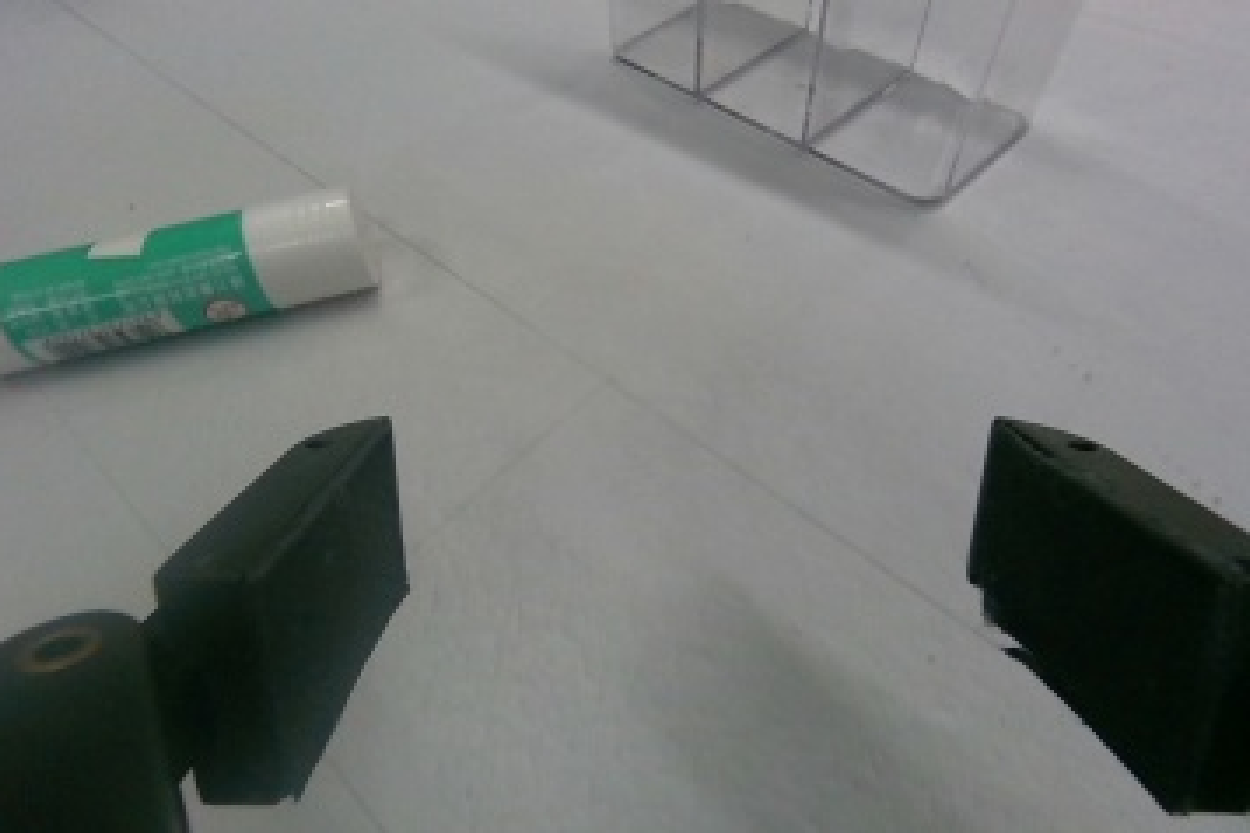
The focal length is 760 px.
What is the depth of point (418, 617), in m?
0.144
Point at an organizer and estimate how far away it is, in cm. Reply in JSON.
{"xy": [835, 68], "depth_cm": 20.3}
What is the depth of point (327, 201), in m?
0.181
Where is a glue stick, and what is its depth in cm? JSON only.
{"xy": [64, 306], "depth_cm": 17.1}
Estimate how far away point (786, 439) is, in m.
0.165
